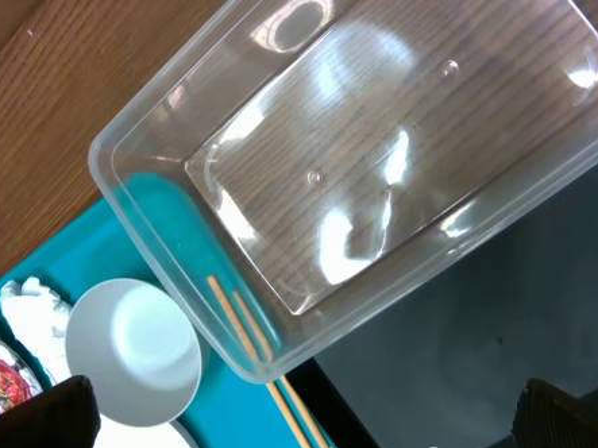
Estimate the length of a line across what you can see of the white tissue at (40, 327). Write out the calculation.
Actual size ≈ 5.5 cm
Opposite edges: (22, 343), (68, 305)
Size in the image = √((68 − 22)² + (343 − 305)²) = 60 px
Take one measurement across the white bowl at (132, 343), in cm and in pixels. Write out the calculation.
Actual size ≈ 12.4 cm
Opposite edges: (89, 290), (180, 414)
Size in the image = √((180 − 89)² + (414 − 290)²) = 154 px
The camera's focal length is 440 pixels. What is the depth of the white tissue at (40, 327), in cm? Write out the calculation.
Distance from the camera = focal length × actual size / size in the image = 440 × 5.5 / 60 = 40.3 cm
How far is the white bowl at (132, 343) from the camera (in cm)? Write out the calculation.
Distance from the camera = focal length × actual size / size in the image = 440 × 12.4 / 154 = 35.4 cm
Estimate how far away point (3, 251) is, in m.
0.420
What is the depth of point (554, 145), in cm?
29.6
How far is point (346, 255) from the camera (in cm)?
34.2
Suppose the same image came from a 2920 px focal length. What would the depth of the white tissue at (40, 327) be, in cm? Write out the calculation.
Distance from the camera = focal length × actual size / size in the image = 2920 × 5.5 / 60 = 267.7 cm
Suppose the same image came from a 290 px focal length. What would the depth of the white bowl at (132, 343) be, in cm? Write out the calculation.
Distance from the camera = focal length × actual size / size in the image = 290 × 12.4 / 154 = 23.4 cm
